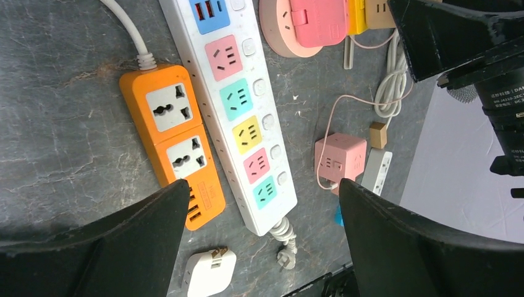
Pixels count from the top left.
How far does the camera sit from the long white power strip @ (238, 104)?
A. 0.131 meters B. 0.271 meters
B
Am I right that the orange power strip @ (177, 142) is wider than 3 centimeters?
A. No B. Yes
B
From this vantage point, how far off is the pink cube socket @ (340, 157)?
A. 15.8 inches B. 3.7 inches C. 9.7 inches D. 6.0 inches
A
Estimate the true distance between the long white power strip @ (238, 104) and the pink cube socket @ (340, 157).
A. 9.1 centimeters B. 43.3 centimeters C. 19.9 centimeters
C
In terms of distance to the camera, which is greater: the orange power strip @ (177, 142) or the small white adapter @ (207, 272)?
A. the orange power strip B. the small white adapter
B
